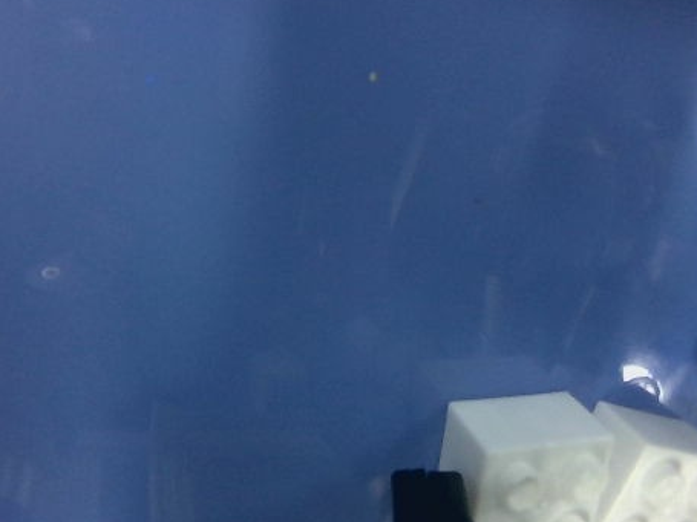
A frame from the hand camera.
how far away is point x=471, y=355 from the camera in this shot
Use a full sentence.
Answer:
The distance from the camera to point x=471, y=355 is 15.7cm.
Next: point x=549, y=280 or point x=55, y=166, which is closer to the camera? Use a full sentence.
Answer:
In the comparison between point x=549, y=280 and point x=55, y=166, the closer to the camera is point x=55, y=166.
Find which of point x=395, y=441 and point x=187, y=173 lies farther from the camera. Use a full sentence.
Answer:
Between point x=395, y=441 and point x=187, y=173, the more distant from the lens is point x=395, y=441.
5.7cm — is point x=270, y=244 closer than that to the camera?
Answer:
no
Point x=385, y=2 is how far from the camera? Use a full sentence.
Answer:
The range from the camera to point x=385, y=2 is 12.3cm.
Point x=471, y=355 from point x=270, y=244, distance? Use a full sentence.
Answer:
The 3D distance between point x=471, y=355 and point x=270, y=244 comes to 5.4cm.
